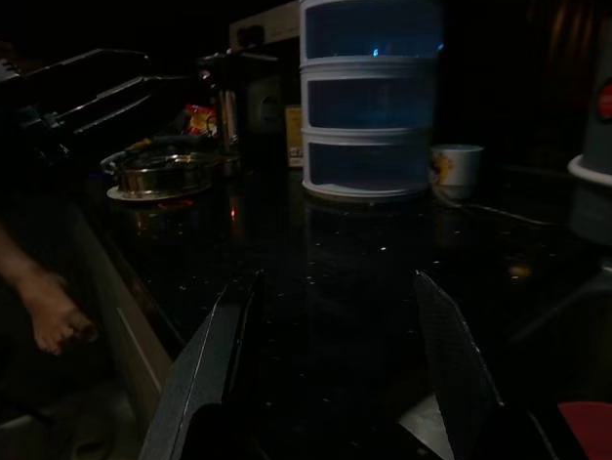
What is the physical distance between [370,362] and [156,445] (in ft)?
0.722

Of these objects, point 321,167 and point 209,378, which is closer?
point 209,378

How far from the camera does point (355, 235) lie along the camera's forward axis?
49.8 cm

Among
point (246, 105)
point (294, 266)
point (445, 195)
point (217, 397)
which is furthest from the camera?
point (246, 105)

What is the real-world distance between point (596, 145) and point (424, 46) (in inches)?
13.53

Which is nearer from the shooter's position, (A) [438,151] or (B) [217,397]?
(B) [217,397]

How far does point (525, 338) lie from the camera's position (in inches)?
11.82

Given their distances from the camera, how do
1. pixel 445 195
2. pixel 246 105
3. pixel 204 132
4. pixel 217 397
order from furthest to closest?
pixel 204 132 > pixel 246 105 > pixel 445 195 > pixel 217 397

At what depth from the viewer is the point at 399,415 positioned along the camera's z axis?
8.66 inches

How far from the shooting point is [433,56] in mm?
637

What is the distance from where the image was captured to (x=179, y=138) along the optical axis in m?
1.064

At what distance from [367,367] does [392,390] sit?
0.024 meters

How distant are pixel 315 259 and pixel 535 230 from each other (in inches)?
10.95

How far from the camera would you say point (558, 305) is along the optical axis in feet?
1.124

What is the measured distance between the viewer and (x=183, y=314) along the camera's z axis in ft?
1.089

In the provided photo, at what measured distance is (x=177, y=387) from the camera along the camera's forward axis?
71 mm

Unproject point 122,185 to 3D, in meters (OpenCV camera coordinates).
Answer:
(-0.336, -0.083, 0.726)

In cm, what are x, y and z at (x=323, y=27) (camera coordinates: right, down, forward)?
(3.0, -33.7, 65.5)

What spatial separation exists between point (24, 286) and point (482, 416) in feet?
2.814

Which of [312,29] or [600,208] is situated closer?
[600,208]

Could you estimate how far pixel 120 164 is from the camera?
2.430 ft

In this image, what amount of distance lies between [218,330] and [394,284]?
12.13 inches

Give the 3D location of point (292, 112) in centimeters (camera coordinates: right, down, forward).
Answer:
(-3.2, -27.5, 92.6)
